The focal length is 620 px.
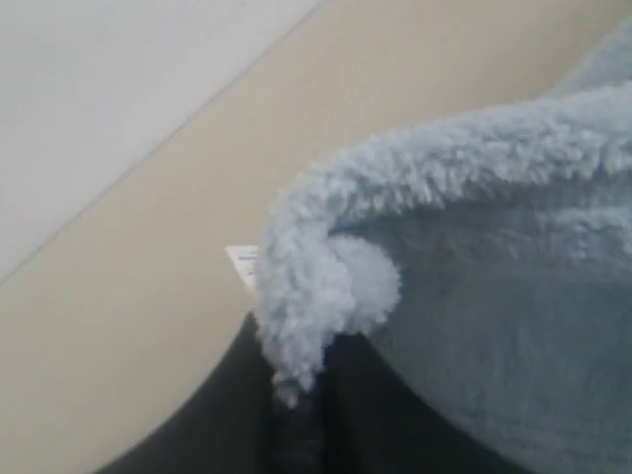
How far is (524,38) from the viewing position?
0.371 metres

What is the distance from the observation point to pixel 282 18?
0.478 metres

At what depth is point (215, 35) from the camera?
0.468 metres

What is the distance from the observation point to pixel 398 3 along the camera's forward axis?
450 mm

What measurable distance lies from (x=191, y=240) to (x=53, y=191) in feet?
0.487

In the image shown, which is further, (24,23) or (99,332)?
(99,332)

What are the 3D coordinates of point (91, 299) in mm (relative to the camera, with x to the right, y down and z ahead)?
(-194, 54, 530)

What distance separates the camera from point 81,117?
48.0cm

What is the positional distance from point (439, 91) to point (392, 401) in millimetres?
338

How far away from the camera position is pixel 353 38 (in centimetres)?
46.4

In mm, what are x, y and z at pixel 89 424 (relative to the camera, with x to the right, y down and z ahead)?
(-170, 140, 467)

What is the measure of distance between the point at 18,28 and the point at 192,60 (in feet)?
0.411

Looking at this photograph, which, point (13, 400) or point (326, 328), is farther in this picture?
point (13, 400)

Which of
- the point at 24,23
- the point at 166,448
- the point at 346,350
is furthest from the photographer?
the point at 24,23

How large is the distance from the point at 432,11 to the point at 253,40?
143 millimetres

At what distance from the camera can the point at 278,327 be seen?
104 mm

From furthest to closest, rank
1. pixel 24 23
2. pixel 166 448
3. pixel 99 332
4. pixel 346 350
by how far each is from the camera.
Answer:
pixel 99 332 → pixel 24 23 → pixel 346 350 → pixel 166 448

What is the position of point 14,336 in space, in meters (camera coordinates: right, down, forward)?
(-0.286, 0.094, 0.584)

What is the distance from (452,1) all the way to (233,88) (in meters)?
0.202

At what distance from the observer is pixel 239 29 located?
0.472 metres

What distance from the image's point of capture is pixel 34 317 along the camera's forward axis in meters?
0.576

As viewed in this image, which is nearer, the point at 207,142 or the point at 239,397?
the point at 239,397

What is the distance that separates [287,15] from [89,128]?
182 millimetres
